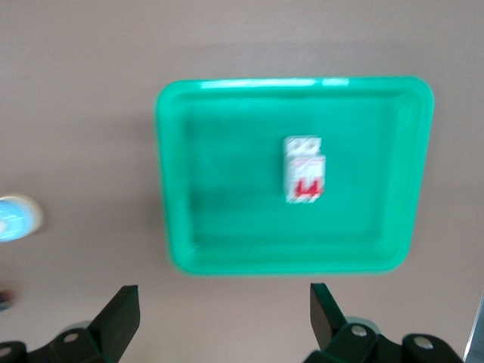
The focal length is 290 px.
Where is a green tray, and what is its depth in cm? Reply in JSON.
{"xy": [222, 128], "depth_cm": 38.2}
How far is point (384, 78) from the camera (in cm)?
35.1
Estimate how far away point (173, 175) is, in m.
0.382
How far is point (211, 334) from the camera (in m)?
0.488
